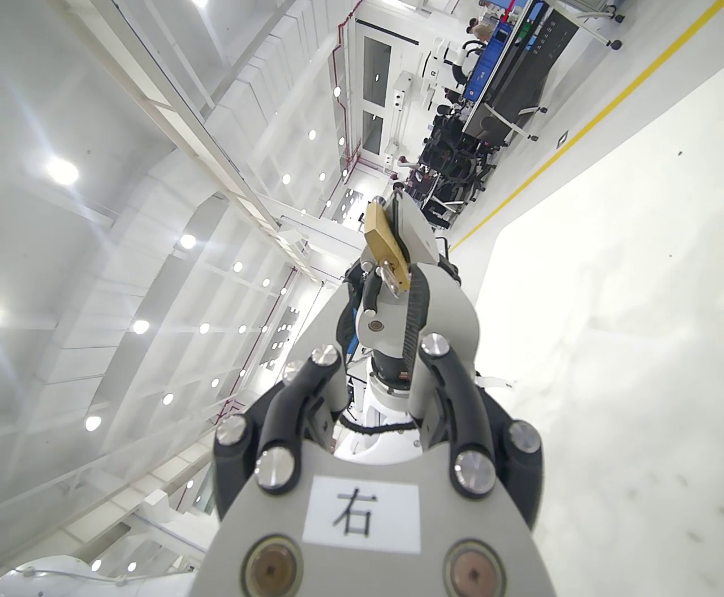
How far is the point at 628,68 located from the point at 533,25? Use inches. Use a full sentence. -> The direct distance between the point at 628,68 and the point at 533,25 works out to 30.0 in.
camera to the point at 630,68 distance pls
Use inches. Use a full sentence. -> Measured from the camera, the point at 630,68 is 52.4 in away.
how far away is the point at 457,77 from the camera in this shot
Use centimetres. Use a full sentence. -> Seen from the camera, the point at 457,77 lies at a depth of 285.3 cm.
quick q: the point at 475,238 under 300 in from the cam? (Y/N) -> Y
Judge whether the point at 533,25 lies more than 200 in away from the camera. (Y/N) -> N
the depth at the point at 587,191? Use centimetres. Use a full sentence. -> The camera sees the point at 587,191 at a depth of 37.1 cm.
